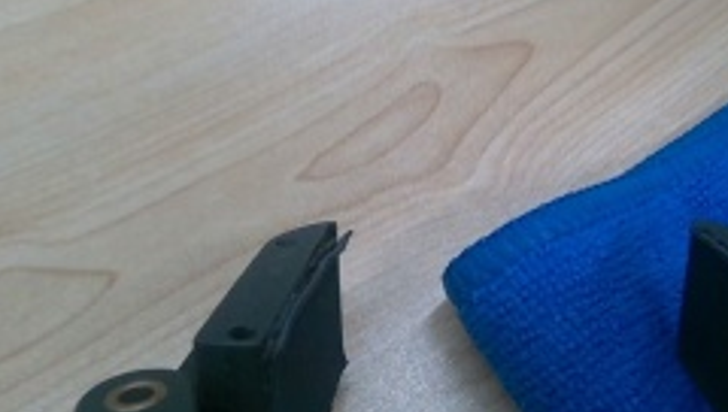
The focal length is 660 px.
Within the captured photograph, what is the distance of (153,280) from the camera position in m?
0.12

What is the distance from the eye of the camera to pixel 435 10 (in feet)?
0.50

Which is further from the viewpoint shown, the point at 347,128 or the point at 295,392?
the point at 347,128

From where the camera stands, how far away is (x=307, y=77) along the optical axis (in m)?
0.14

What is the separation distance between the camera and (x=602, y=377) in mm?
84

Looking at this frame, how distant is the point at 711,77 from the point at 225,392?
13.2 cm

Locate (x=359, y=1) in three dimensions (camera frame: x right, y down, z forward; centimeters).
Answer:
(-0.1, -4.7, 15.4)

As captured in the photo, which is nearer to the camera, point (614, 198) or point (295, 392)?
point (295, 392)

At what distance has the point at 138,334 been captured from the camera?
117 mm

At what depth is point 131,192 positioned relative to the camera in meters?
0.13

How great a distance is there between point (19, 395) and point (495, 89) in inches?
4.18

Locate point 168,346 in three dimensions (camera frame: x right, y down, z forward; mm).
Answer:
(-33, 24, 116)

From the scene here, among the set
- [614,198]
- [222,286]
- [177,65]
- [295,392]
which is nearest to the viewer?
[295,392]

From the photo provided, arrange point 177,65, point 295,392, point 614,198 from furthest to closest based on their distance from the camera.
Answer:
point 177,65 → point 614,198 → point 295,392

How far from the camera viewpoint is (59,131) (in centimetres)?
13.6

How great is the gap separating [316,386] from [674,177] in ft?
0.23

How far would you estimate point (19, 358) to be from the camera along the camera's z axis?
0.376 ft

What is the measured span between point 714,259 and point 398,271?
0.188 feet

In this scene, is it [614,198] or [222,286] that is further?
[222,286]

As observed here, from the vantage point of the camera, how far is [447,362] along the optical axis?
0.11 metres

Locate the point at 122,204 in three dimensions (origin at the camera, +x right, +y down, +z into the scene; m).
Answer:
(-0.045, 0.000, 0.129)

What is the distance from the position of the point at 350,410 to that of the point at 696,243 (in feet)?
0.20

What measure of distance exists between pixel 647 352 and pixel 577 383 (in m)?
0.01
